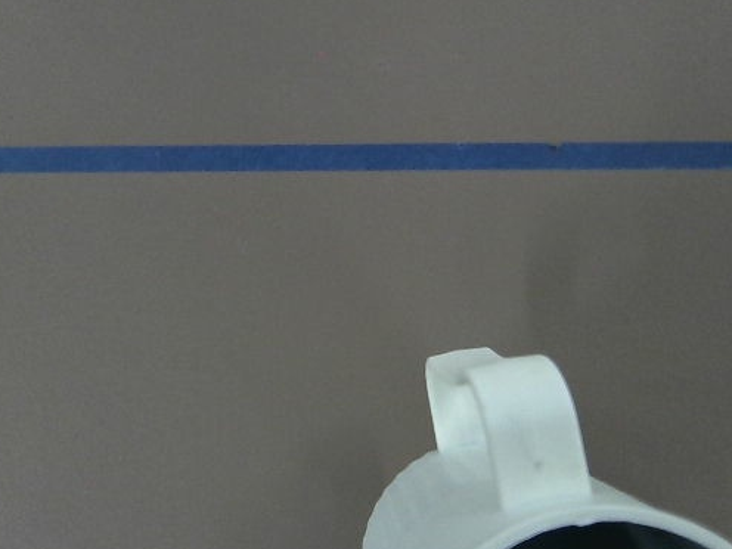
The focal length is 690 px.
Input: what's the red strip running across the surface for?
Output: the strip across the surface is blue, not red, and nothing in view shows what it's for.
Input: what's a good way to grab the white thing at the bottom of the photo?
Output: grip it by the curved loop that sticks out from its side, and keep it level in case there's something inside.
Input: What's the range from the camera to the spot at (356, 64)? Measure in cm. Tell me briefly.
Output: I'd estimate 25.3 centimeters.
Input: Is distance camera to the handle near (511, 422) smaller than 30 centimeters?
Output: Yes
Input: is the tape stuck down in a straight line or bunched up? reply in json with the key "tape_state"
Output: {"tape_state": "straight"}
